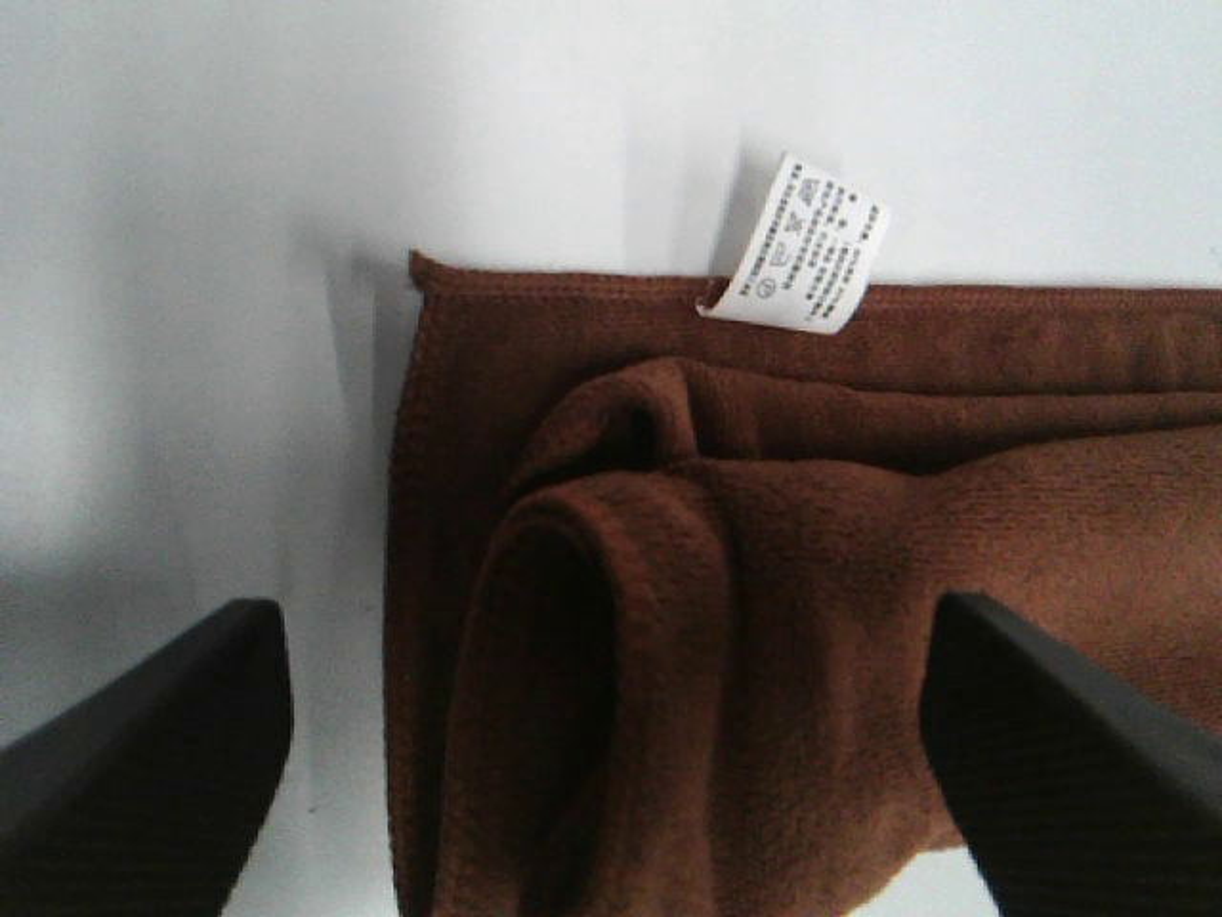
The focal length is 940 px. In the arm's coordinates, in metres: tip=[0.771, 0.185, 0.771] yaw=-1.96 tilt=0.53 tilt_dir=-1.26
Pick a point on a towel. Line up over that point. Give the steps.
Towel: pixel (804, 610)
Going straight down, the gripper lands at: (607, 664)
Offset right in the picture ≈ 0.026 m
Offset up in the picture ≈ 0.006 m
Picture right, in the arm's axes = (cos(yaw), sin(yaw)) = (cos(-1.96), sin(-1.96)) = (-0.379, -0.925)
Picture up, in the arm's axes = (-sin(yaw), cos(yaw)) = (0.925, -0.379)
Move = offset right · picture right + offset up · picture up = 0.026 · (-0.379, -0.925) + 0.006 · (0.925, -0.379) = (-0.004, -0.026) m
Goal = tip + move = (0.771, 0.185) + (-0.004, -0.026) = (0.767, 0.159) m
Distance to move = √((-0.004)² + (-0.026)²) = 0.026 m
Lined up to begin with (within 0.02 m)? 0.026 ≥ 0.02, so no
